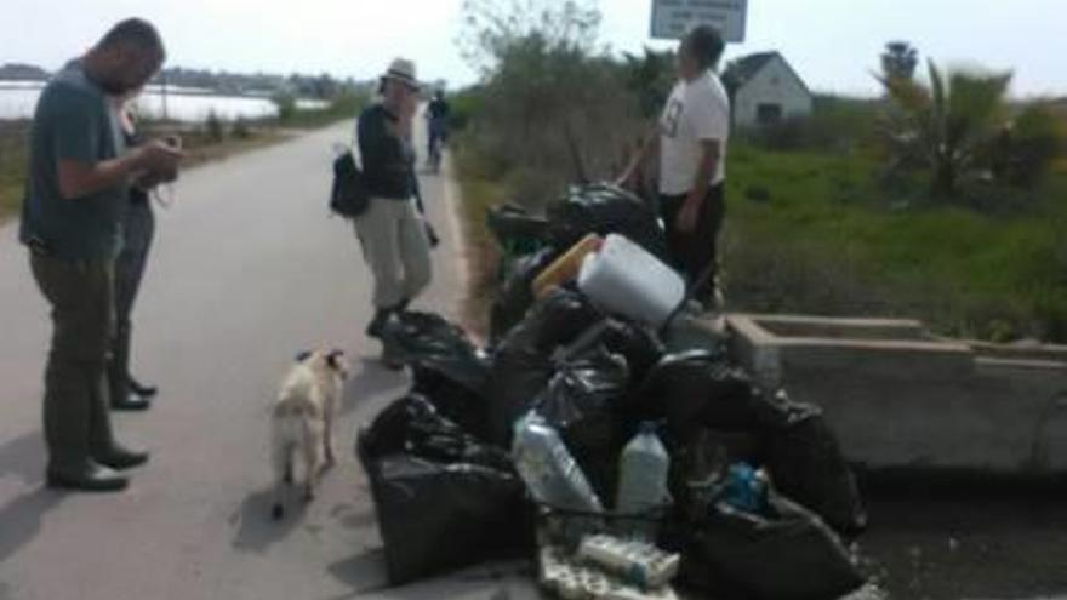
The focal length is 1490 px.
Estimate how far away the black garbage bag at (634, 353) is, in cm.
678.9
